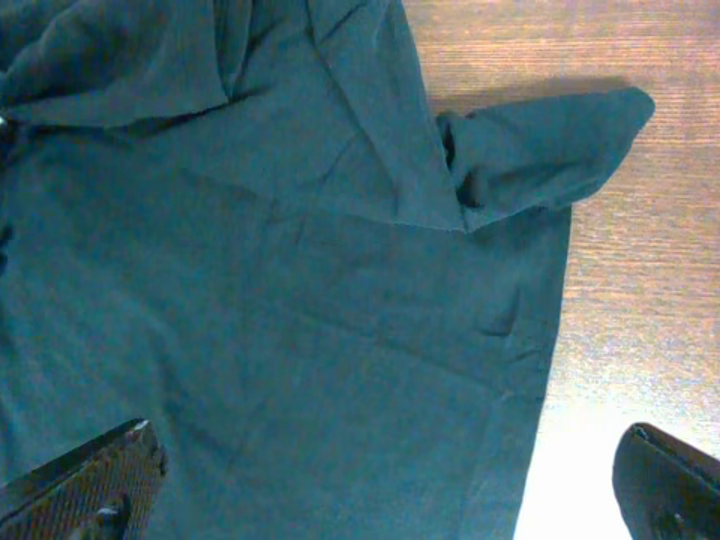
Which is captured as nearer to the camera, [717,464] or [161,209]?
[717,464]

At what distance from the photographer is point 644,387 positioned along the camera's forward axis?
285 millimetres

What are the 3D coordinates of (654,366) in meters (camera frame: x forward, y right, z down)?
(0.285, 0.179, 0.059)

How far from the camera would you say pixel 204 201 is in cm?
31.8

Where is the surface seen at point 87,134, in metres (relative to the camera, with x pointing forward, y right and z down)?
(0.325, -0.177, -0.088)

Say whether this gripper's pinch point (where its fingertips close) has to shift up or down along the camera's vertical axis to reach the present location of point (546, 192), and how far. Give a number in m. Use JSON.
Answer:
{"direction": "up", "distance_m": 0.081}

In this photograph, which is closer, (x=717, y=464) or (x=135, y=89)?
(x=717, y=464)

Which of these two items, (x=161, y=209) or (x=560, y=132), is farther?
(x=161, y=209)

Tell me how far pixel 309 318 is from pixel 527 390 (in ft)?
0.465

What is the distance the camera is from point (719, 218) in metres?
0.281

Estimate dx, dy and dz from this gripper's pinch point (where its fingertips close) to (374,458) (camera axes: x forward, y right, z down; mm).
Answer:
(208, 4, 82)

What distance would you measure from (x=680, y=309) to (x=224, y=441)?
29.5cm

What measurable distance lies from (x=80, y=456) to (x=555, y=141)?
28.6 centimetres

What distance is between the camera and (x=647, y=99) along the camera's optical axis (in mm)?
283

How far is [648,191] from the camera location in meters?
0.287

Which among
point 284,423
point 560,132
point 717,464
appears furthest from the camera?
point 284,423

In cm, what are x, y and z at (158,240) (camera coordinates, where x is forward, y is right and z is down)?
(32.1, -13.0, -1.9)

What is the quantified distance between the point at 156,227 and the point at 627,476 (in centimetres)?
30.3

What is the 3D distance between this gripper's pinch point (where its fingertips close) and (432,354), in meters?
0.210

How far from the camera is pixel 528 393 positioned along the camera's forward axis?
11.53 inches

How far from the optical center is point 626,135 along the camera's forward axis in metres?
0.283

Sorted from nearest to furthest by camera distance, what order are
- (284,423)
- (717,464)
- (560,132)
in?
(717,464) < (560,132) < (284,423)

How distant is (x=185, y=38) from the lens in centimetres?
29.9

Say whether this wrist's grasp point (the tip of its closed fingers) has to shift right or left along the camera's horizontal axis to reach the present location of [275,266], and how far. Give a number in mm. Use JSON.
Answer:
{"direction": "left", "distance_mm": 58}

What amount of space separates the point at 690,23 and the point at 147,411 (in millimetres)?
419

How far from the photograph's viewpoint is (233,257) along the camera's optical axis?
316 mm

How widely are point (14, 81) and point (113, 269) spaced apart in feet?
0.414
